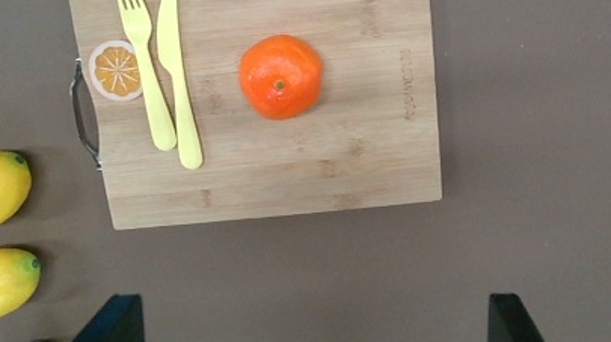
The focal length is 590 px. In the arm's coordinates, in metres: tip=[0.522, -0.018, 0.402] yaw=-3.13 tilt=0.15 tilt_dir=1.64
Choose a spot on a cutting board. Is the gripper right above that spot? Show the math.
Cutting board: at (365, 151)
Where the gripper would land: (339, 52)
Gap right in the picture ~ 0.023 m
Gap up in the picture ~ -0.097 m
Picture right, in the arm's axes = (cos(yaw), sin(yaw)) = (cos(-3.13), sin(-3.13)) = (-1.000, -0.012)
Picture up, in the arm's axes = (-sin(yaw), cos(yaw)) = (0.012, -1.000)
Move = gap right * picture right + gap up * picture up = 0.023 * (-1.000, -0.012) + (-0.097) * (0.012, -1.000) = (-0.024, 0.097) m
New position = tip + move = (0.522, -0.018) + (-0.024, 0.097) = (0.498, 0.079) m
Distance to move = sqrt((-0.024)**2 + 0.097**2) = 0.100 m
Lined up (within 0.02 m)? 0.100 >= 0.02, so no
